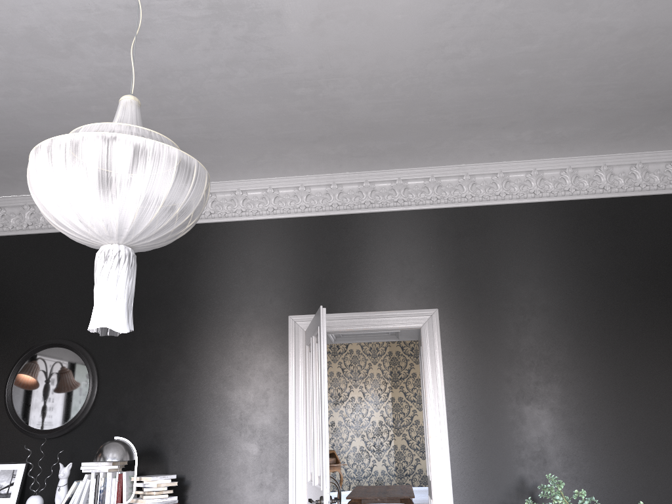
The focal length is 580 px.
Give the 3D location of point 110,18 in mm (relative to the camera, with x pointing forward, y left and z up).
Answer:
(3562, 1380, 1503)

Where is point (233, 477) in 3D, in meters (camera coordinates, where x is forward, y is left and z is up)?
(5.12, 0.90, -1.88)

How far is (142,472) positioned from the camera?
5212mm

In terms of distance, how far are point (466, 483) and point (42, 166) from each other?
4.10m

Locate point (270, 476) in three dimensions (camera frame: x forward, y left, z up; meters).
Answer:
(5.09, 0.57, -1.86)

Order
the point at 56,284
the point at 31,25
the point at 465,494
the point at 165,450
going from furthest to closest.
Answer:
the point at 56,284 → the point at 165,450 → the point at 465,494 → the point at 31,25

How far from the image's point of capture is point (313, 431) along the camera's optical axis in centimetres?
467

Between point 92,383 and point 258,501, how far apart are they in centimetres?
190

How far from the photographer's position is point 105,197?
2.33m

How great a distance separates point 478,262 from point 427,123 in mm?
1428

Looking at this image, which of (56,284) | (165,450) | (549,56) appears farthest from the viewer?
(56,284)

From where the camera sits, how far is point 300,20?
3.62 m

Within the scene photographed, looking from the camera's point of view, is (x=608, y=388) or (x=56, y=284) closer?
(x=608, y=388)

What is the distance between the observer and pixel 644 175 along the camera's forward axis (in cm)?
545

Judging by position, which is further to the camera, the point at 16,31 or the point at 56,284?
the point at 56,284

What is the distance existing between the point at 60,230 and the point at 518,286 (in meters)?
4.02

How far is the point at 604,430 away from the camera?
4.91m

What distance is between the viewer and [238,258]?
18.7ft

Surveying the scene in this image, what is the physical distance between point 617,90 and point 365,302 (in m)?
2.72

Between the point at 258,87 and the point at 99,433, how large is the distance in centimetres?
345

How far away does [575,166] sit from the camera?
5.52 metres

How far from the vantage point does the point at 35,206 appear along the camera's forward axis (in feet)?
19.8

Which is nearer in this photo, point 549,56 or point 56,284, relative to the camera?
point 549,56
